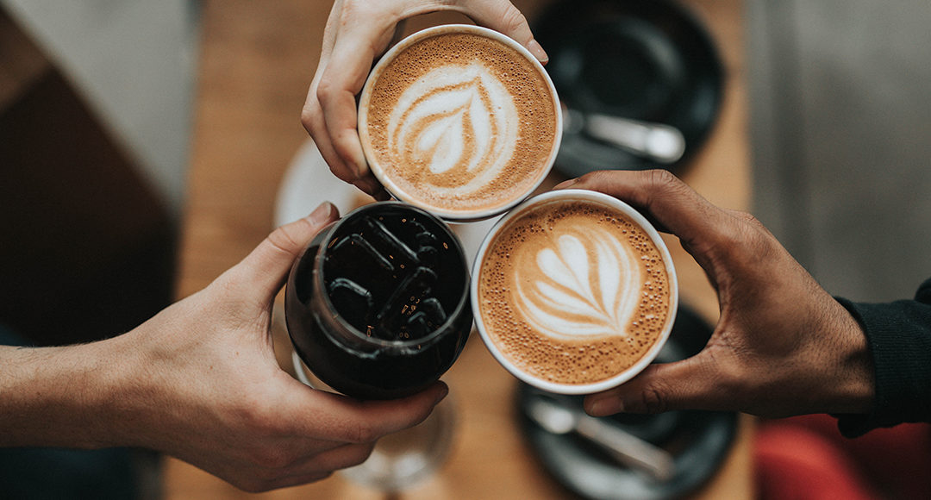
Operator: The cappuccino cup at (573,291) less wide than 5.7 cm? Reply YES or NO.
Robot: NO
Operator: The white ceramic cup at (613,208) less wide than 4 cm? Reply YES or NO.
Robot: NO
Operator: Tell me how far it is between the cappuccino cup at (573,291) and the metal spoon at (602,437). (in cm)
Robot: roughly 16.0 cm
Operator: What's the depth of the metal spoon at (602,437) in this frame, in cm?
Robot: It's roughly 52.5 cm from the lens.
